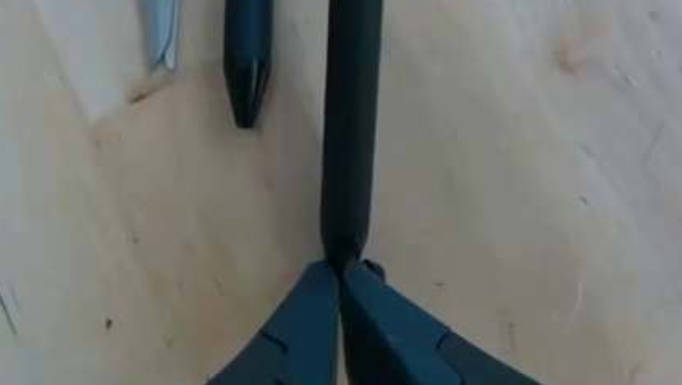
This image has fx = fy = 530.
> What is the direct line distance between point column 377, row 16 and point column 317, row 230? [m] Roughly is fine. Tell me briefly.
That's roughly 0.04m.
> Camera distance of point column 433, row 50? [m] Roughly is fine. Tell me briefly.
About 0.10m.
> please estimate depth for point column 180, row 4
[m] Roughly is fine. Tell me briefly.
Depth: 0.10m.
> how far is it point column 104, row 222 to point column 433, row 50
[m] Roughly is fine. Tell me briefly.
~0.07m
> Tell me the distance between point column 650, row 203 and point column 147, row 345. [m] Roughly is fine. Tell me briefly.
0.10m
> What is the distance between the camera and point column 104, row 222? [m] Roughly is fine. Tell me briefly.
Point column 104, row 222 sits about 0.10m away.
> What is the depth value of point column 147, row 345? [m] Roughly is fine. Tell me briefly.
About 0.10m from the camera.
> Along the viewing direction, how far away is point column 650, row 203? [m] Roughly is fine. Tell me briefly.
Point column 650, row 203 sits about 0.10m away.
